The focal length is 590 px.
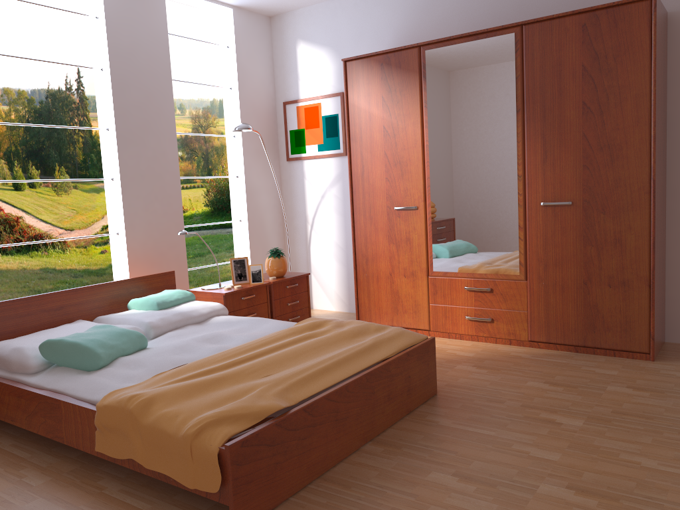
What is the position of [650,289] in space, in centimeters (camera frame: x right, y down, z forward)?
(174, 19, 329)

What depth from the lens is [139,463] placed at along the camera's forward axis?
2095 mm

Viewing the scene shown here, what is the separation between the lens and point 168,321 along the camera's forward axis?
334 cm

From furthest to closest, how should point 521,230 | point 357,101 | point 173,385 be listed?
point 357,101, point 521,230, point 173,385

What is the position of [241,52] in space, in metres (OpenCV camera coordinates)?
(-0.82, -1.68, 4.90)

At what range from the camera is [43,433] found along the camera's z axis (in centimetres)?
248

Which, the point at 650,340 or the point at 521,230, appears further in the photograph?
the point at 521,230

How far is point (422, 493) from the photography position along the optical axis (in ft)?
6.69

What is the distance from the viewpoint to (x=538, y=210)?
3.59 m

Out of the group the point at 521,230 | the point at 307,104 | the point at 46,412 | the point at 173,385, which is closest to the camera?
the point at 173,385

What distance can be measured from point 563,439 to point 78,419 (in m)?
1.94

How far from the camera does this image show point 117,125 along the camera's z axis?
3965 mm

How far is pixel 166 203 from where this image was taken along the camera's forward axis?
431 cm

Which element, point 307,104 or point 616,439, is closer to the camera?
point 616,439

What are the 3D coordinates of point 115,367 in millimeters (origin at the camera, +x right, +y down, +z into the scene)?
(-1007, 504, 2639)

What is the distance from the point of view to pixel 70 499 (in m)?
2.12

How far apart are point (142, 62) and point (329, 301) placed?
2426 mm

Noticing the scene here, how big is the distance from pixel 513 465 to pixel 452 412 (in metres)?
0.56

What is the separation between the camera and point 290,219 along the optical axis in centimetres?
533

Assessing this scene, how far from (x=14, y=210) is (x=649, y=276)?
5225 mm

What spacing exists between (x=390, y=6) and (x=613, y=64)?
187 cm

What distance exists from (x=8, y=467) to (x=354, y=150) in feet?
9.49

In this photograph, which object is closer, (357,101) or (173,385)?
(173,385)
